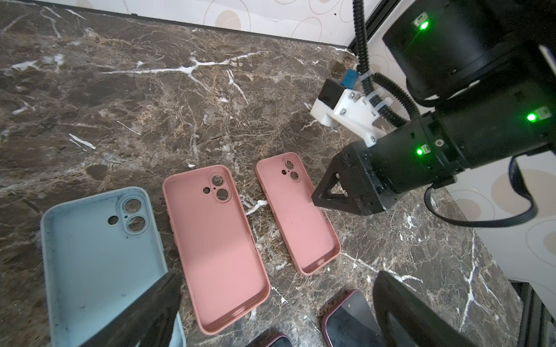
Q1. Please report the distance between the fingertips and the light blue case @ (96, 255).
A1. About 16.9 centimeters

